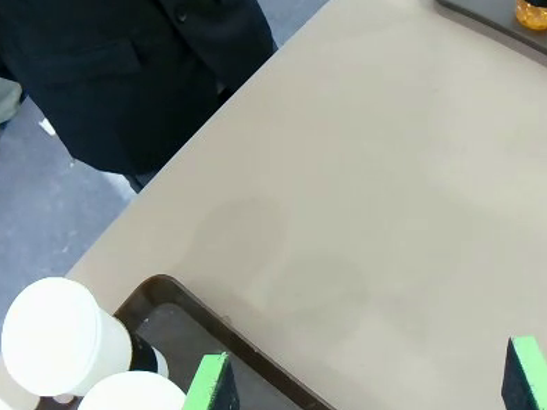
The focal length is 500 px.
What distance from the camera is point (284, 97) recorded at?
1.969 ft

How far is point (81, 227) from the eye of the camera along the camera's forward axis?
5.498 feet

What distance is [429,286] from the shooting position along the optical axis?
0.47m

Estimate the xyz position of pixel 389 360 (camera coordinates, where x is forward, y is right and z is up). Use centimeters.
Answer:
(44.3, 10.7, -14.5)

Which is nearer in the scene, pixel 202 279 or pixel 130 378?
pixel 130 378

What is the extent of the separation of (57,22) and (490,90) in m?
0.52

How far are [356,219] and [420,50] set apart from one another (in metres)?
0.24

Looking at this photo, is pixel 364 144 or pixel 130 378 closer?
pixel 130 378

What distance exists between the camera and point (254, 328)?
0.48 m

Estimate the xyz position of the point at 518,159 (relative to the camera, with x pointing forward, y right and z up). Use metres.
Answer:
(0.503, 0.268, 0.049)

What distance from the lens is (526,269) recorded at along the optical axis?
0.45 m

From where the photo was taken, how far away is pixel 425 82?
0.57 m

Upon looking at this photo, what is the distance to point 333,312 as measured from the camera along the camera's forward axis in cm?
47.5

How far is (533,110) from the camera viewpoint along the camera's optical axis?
525 millimetres

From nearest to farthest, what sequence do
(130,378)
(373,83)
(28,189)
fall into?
1. (130,378)
2. (373,83)
3. (28,189)

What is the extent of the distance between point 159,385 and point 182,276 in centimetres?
21.9

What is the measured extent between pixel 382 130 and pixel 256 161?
147mm

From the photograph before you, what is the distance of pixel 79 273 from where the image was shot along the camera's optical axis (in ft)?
1.80

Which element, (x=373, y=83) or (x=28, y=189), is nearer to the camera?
(x=373, y=83)

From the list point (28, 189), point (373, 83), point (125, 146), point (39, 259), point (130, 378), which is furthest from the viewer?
point (28, 189)

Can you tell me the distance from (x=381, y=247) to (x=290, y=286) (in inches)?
3.92

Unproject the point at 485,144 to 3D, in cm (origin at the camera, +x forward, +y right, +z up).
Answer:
(52.0, 23.4, 6.7)

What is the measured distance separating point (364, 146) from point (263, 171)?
0.12m
